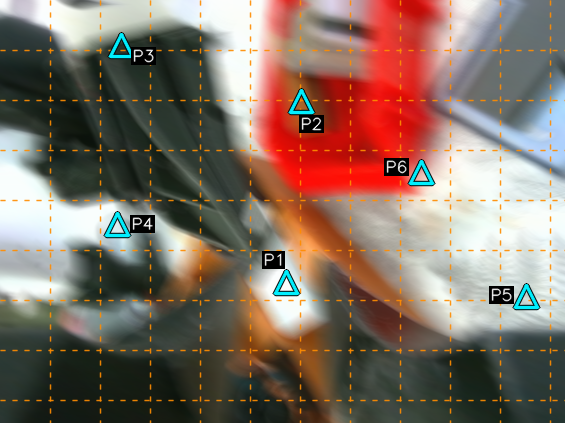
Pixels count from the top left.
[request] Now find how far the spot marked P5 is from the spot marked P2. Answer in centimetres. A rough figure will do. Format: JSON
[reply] {"value_cm": 23}
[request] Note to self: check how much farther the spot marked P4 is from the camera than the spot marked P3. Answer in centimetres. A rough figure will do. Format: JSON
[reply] {"value_cm": 61}
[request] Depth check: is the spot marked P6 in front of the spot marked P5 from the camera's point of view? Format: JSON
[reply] {"value": false}
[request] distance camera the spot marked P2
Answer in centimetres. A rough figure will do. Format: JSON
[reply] {"value_cm": 34}
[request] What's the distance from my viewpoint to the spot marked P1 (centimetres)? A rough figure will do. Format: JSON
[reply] {"value_cm": 17}
